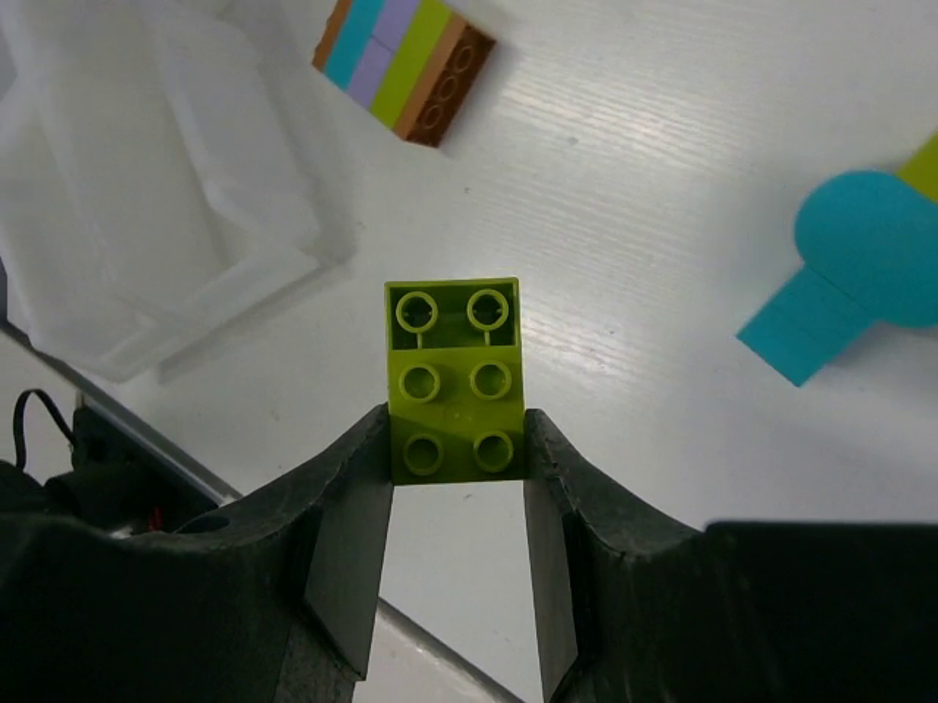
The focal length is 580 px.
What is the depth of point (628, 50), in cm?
25.9
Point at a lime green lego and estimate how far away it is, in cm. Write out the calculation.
Location: (450, 375)
Edges: (451, 281), (458, 482)
Apparent span = √((458 − 451)² + (482 − 281)²) = 201 px
Physical span ≈ 4.6 cm
Distance = focal length × physical span ÷ apparent span = 580 × 4.6 ÷ 201 = 13.3 cm
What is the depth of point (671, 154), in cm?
25.8
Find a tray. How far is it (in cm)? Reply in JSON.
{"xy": [147, 191], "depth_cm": 38.7}
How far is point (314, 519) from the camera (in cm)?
7.9
